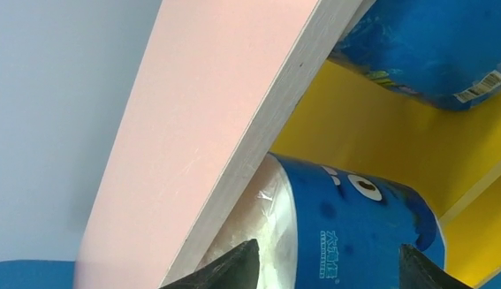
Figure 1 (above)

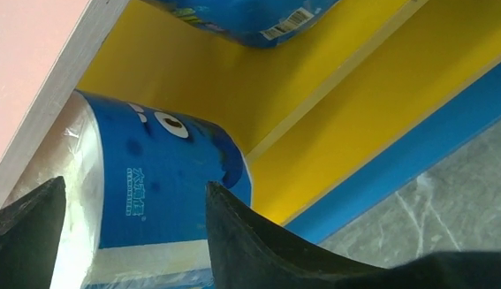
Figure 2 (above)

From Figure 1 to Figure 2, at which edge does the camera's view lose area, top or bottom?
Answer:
Top
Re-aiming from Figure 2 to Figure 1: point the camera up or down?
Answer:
Up
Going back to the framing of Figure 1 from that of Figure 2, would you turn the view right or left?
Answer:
Left
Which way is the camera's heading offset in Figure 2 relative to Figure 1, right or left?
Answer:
Right
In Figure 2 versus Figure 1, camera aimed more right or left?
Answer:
Right
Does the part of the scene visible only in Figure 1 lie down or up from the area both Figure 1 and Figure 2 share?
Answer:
Up
